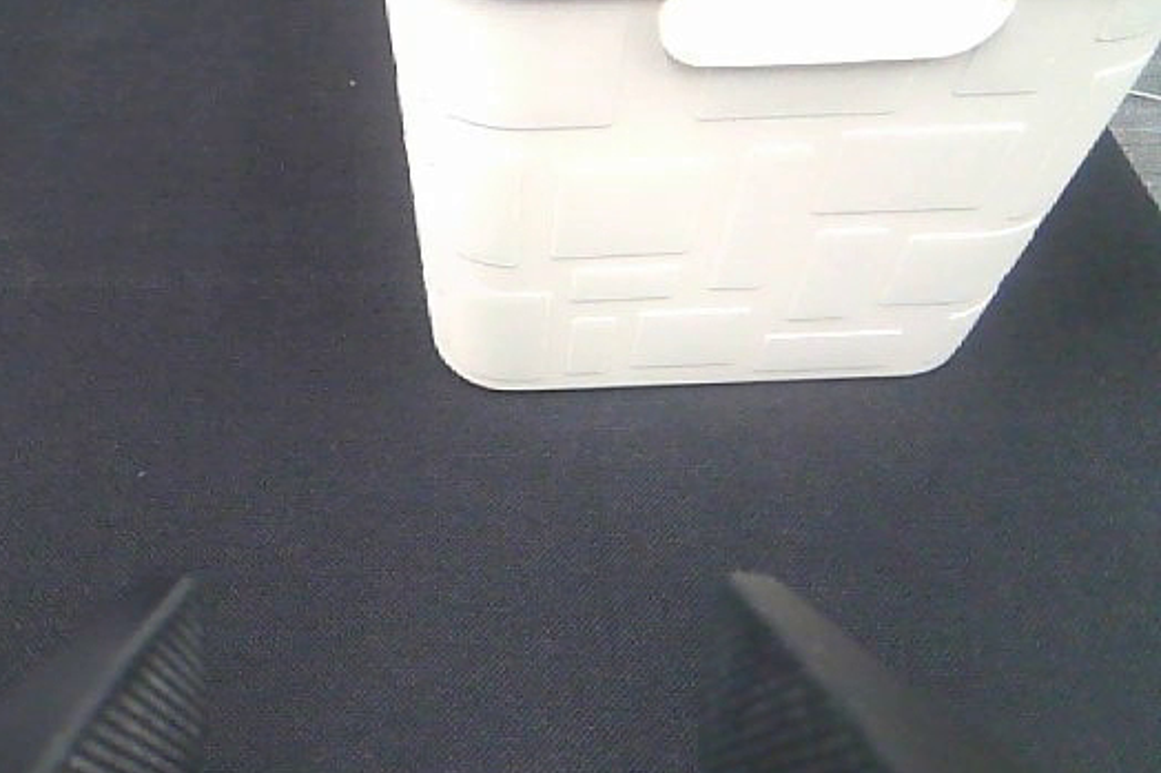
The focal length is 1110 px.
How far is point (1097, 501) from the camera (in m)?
0.419
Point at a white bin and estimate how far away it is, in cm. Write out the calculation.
Position in the image: (738, 162)
Endpoints: (404, 132), (1102, 132)
Span in the image = 1102 - 404 = 698 px
Actual span: about 21.2 cm
Distance = focal length * actual span / span in the image = 1110 * 21.2 / 698 = 33.7 cm
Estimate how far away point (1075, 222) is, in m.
0.514
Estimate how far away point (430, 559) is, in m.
0.405
